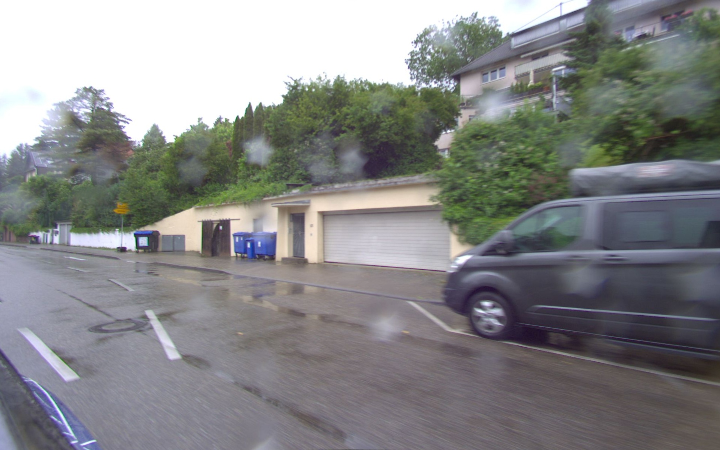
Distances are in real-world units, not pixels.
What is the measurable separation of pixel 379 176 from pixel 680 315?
18.8 meters

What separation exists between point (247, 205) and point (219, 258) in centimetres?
487

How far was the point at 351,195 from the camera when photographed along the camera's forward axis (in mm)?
14382

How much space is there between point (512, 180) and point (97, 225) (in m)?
34.6

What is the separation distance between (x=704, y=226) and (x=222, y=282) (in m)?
13.1

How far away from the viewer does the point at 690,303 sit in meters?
3.82

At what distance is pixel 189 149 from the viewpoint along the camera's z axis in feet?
85.0

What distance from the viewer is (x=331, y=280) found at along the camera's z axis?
1280 cm

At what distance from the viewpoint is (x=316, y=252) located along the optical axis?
1601 centimetres

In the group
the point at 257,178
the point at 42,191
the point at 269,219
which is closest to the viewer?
the point at 269,219

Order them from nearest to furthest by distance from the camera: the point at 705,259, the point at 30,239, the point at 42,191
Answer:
the point at 705,259, the point at 30,239, the point at 42,191

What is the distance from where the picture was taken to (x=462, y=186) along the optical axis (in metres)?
9.84

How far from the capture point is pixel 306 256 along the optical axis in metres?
16.4

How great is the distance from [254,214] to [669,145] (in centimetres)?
1698

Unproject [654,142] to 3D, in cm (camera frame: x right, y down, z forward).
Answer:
(625, -164, 780)

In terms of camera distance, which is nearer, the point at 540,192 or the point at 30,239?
the point at 540,192

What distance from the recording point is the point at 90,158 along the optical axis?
165ft

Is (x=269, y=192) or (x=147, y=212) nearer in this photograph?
(x=269, y=192)

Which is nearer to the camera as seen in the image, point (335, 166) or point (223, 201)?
point (335, 166)

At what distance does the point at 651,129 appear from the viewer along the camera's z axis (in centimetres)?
766

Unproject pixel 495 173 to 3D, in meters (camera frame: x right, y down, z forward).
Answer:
(3.73, -1.30, 9.90)

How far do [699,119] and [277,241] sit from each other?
14.7 meters

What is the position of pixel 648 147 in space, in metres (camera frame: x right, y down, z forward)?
(6.88, -1.73, 8.76)
